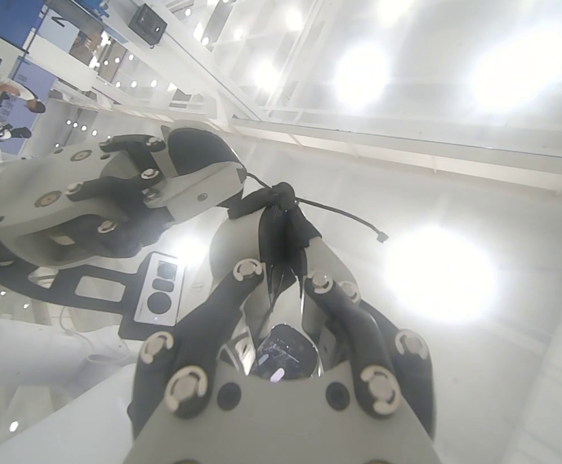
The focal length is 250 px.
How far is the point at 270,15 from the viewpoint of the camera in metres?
4.543

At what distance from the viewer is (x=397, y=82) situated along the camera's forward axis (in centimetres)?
279.1

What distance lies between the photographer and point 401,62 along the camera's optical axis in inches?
112.73

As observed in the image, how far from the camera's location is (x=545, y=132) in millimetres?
1674

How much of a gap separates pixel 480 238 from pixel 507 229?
0.633ft

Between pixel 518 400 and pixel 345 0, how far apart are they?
500.1 centimetres

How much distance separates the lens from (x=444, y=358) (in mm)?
2035

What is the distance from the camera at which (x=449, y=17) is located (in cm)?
269.0

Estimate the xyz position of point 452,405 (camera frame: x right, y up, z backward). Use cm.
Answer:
(129.6, -128.9, -193.0)

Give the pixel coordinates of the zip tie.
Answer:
(338, 211)

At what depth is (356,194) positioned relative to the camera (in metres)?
2.911

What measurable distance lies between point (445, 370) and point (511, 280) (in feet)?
2.826

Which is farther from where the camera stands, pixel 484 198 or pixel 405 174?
pixel 405 174

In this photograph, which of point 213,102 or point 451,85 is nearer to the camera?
point 451,85

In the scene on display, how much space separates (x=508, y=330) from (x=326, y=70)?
3454 mm

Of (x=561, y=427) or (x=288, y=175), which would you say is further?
(x=288, y=175)

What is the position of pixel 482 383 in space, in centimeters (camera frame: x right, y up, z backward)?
(147.6, -109.2, -185.5)

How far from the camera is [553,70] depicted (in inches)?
66.91
